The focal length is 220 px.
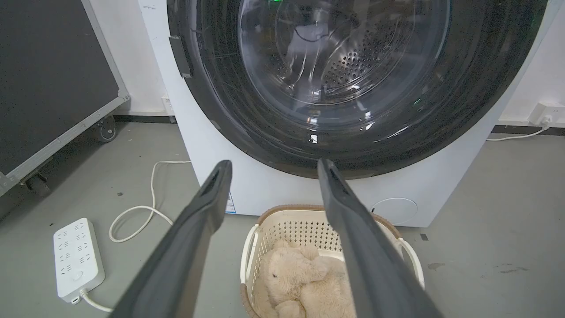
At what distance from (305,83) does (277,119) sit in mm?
86

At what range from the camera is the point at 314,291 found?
1.287ft

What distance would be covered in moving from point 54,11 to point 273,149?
38.28 inches

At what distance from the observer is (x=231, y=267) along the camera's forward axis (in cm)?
53.8

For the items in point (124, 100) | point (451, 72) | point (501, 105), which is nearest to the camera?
point (451, 72)

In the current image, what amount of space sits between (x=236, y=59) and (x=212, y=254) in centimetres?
48.0

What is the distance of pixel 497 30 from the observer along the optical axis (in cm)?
25.5

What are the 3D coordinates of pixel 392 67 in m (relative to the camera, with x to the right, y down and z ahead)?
(0.187, -0.145, 0.358)

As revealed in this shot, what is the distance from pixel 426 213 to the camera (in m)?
0.536

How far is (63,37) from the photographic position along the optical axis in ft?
2.449

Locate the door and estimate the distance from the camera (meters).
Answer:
(353, 147), 0.390 meters

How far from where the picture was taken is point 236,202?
588mm

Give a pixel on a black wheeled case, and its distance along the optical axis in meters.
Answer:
[49, 79], 0.715 meters

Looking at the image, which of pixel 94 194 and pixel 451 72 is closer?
pixel 451 72

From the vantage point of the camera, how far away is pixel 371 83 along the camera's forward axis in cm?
38.2

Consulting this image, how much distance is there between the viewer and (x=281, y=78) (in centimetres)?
40.0

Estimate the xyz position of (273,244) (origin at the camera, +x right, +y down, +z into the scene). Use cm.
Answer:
(-1.7, 21.6, 51.3)

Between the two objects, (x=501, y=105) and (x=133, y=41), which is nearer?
(x=501, y=105)

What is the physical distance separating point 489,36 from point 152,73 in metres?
1.158
